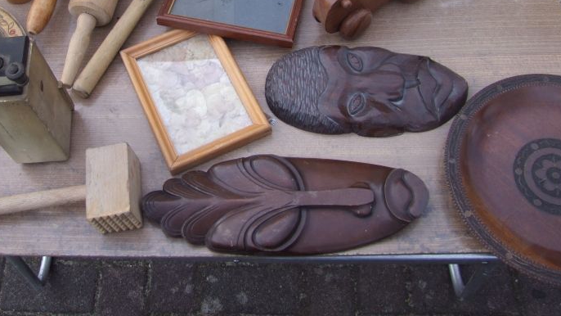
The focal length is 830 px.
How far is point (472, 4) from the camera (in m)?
1.061
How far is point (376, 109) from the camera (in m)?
0.969
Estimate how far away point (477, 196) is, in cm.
91.9
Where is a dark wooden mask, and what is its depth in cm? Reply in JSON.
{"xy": [287, 205], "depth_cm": 90.6}
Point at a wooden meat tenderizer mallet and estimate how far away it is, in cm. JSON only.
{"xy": [97, 198], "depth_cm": 90.6}
